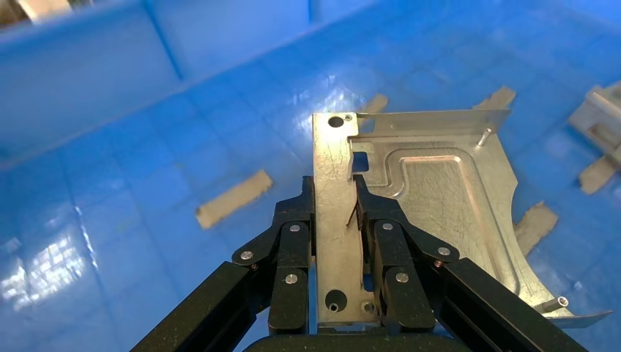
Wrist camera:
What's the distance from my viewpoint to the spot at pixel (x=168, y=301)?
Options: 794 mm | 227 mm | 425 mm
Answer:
227 mm
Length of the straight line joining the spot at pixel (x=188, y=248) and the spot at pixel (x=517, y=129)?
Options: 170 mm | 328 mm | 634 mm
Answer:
328 mm
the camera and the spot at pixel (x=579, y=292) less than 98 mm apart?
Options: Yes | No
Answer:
No
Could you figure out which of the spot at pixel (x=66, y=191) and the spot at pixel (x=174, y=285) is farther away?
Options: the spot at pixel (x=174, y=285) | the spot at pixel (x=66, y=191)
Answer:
the spot at pixel (x=66, y=191)
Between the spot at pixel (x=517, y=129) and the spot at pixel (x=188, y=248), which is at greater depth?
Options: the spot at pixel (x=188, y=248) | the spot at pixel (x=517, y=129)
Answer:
the spot at pixel (x=517, y=129)
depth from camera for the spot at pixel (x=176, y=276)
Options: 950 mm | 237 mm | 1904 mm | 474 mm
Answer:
237 mm
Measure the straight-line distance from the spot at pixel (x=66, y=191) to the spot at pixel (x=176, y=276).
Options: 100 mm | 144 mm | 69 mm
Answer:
144 mm
